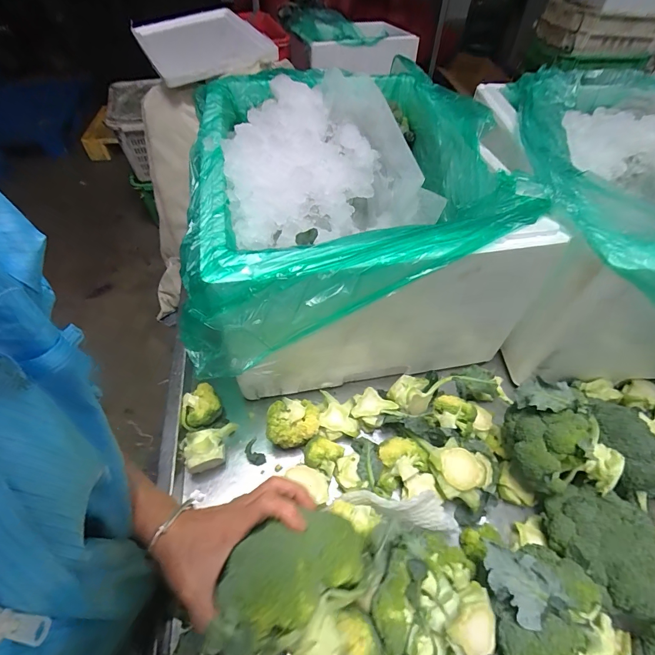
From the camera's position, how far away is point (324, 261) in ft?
1.19

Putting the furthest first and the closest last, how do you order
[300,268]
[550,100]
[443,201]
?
[550,100], [443,201], [300,268]

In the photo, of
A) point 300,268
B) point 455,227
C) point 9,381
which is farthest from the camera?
point 455,227

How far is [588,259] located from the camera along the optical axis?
1.261 feet

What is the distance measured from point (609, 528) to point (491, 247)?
12.42 inches

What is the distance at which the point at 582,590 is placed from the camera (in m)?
0.32

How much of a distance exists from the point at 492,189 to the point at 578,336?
222 millimetres

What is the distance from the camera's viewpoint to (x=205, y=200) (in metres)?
0.43

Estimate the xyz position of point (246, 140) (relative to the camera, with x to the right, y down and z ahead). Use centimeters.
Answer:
(-11.1, -25.6, 49.2)

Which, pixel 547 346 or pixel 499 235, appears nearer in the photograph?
pixel 499 235

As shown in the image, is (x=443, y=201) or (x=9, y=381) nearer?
(x=9, y=381)

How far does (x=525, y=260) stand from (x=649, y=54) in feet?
8.30

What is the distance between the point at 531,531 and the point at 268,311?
1.323 feet

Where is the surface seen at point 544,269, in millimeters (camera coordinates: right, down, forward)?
(247, -66, 410)

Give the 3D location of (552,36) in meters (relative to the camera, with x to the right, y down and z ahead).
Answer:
(1.166, -1.506, 1.858)

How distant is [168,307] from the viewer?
5.155 ft

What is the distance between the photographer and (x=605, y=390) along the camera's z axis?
52.3cm

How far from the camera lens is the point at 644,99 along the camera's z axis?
668 millimetres

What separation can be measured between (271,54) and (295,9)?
64.6cm

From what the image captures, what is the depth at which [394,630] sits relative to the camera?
31.7cm

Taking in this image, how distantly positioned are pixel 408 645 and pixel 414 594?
3.7 cm

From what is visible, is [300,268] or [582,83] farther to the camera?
[582,83]

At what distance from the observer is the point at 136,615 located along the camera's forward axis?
0.30m
